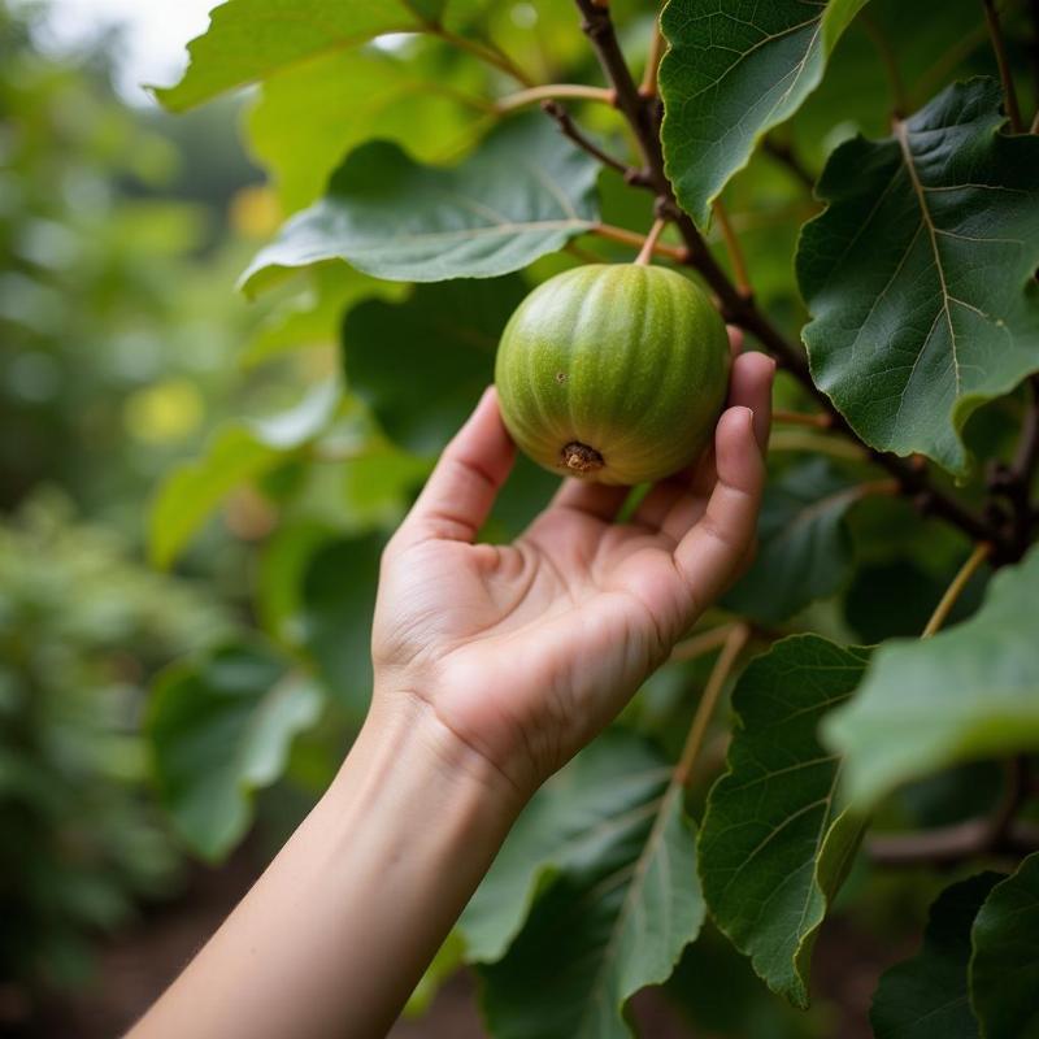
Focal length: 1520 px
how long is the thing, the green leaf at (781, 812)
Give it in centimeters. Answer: 10.4 centimeters.
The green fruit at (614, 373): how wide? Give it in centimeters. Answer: 6.7 centimeters.
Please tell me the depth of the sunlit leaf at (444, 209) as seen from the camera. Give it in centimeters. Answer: 52.4 centimeters.
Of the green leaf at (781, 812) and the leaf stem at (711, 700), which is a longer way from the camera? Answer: The leaf stem.
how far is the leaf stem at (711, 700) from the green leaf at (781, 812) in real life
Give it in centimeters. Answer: 9.9 centimeters.
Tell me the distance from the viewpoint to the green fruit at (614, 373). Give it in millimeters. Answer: 432 millimeters.
